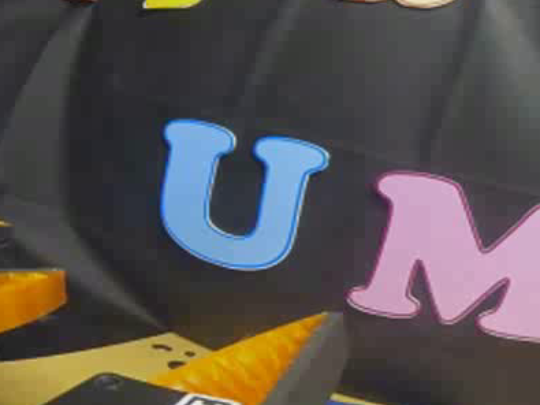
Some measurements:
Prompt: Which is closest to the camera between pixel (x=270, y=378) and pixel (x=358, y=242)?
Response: pixel (x=270, y=378)

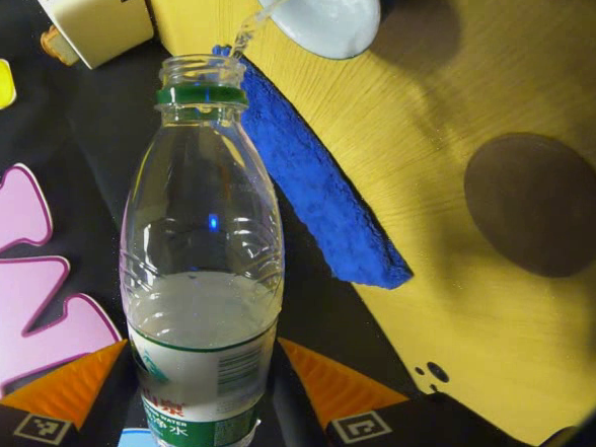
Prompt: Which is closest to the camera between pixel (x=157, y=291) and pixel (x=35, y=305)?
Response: pixel (x=157, y=291)

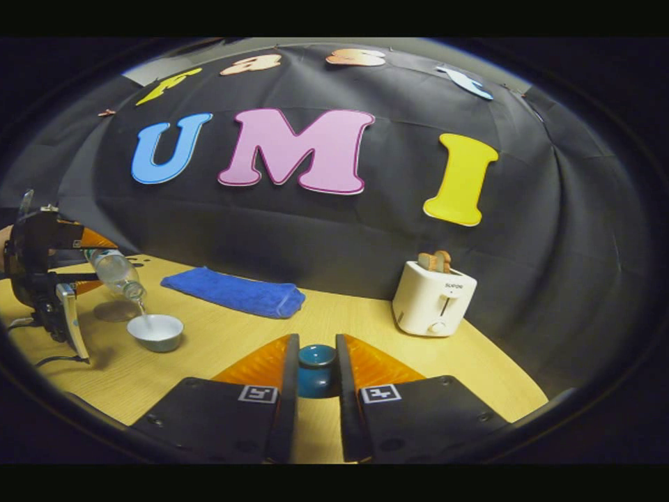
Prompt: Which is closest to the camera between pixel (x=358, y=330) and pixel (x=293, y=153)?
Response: pixel (x=358, y=330)

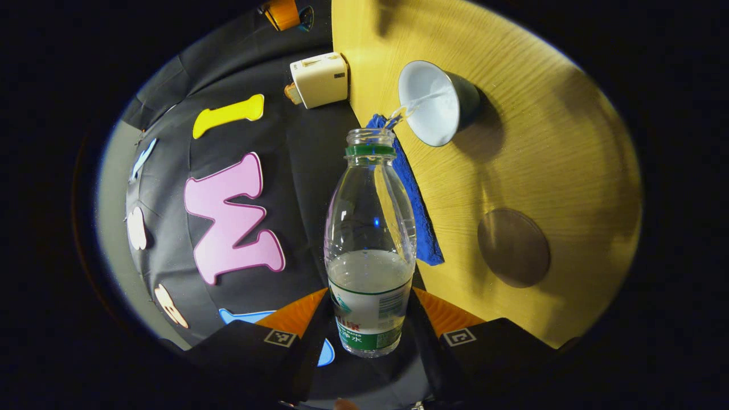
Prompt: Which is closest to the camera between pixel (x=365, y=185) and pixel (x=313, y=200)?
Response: pixel (x=365, y=185)

